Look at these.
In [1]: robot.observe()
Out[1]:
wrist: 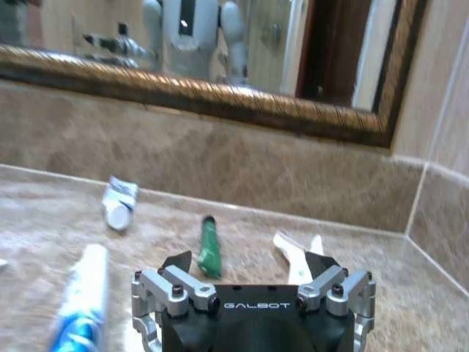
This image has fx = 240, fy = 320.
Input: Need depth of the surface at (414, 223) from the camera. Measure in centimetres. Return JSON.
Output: {"result_cm": 48.7}
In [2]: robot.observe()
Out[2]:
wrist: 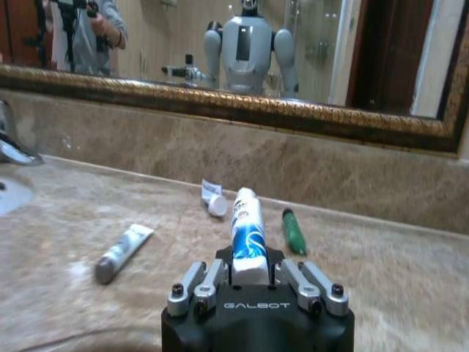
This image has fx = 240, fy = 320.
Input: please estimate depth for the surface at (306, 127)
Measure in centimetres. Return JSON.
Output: {"result_cm": 53.0}
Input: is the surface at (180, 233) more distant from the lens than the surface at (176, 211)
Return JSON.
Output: {"result": false}
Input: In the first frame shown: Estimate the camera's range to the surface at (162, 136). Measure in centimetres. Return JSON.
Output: {"result_cm": 46.7}
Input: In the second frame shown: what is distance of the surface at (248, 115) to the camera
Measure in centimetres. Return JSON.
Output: {"result_cm": 54.9}
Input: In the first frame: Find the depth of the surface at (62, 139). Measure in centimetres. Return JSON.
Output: {"result_cm": 47.1}
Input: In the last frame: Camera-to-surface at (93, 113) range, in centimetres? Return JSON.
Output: {"result_cm": 61.9}
